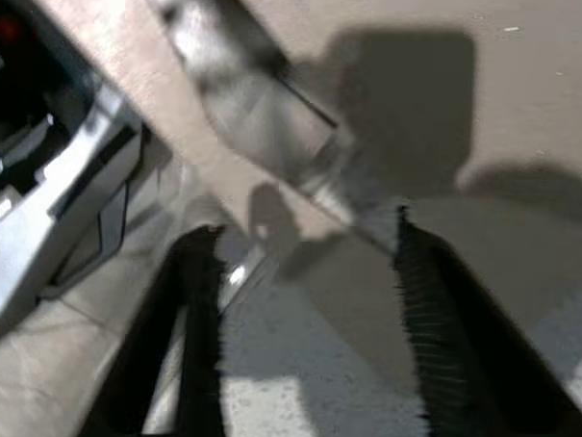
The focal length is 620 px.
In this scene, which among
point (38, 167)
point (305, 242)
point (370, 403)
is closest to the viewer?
point (305, 242)

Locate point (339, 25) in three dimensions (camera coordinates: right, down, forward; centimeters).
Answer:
(1.5, -6.1, 20.2)

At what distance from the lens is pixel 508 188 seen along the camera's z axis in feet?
0.732

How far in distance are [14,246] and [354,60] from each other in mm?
726

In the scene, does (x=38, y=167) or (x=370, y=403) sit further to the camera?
(x=38, y=167)

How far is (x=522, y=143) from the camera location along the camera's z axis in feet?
0.717

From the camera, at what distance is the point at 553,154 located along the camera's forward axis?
0.221 metres

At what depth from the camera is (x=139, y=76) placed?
8.06 inches

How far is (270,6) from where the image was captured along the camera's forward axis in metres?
0.200

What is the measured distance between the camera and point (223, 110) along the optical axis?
211 mm

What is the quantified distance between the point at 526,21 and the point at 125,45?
12.8 centimetres

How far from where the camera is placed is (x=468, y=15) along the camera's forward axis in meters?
0.204

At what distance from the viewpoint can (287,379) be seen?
0.794ft

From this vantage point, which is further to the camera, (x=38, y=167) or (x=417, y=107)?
(x=38, y=167)

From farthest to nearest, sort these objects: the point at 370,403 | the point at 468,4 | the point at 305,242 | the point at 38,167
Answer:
the point at 38,167 → the point at 370,403 → the point at 305,242 → the point at 468,4

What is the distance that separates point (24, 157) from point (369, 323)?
694 mm

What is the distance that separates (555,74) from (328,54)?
0.075 m

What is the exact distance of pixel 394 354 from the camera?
0.241 m

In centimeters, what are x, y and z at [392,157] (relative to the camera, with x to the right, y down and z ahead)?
(3.4, -2.0, 21.7)

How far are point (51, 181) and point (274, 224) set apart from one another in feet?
2.202

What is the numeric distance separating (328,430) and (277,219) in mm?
93

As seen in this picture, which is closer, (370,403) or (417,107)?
(417,107)

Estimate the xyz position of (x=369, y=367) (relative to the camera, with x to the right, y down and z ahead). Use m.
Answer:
(0.030, 0.059, 0.243)
